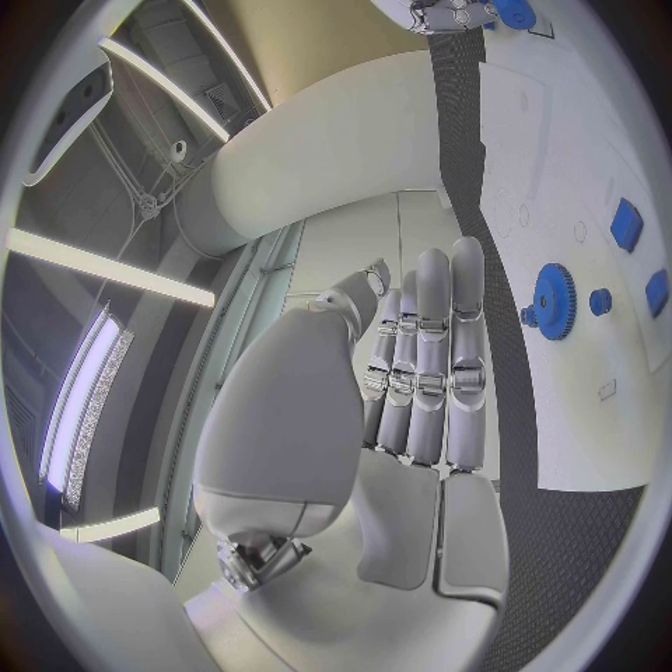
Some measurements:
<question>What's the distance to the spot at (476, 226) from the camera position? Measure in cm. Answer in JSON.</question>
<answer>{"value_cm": 30.2}</answer>
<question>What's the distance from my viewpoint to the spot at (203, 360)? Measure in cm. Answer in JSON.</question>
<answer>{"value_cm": 156.4}</answer>
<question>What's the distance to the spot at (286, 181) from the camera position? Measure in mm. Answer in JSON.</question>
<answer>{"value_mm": 1069}</answer>
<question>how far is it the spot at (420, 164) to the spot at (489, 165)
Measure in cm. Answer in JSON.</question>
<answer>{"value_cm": 89.6}</answer>
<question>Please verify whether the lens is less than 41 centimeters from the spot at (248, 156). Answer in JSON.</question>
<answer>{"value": false}</answer>
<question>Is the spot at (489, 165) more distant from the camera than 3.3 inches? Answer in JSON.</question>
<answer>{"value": true}</answer>
